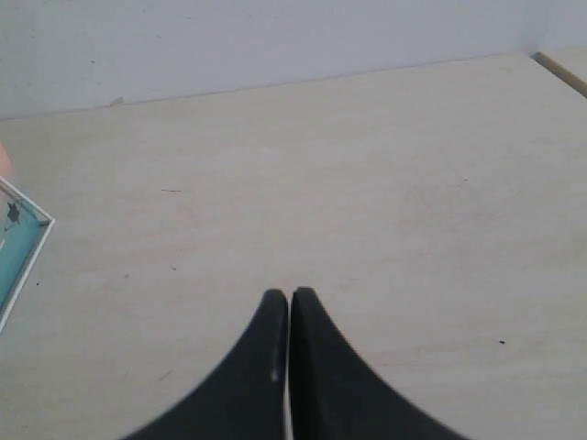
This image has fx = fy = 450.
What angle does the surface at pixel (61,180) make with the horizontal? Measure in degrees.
0

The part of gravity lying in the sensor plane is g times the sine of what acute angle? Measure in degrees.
51

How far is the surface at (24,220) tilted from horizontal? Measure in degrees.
88

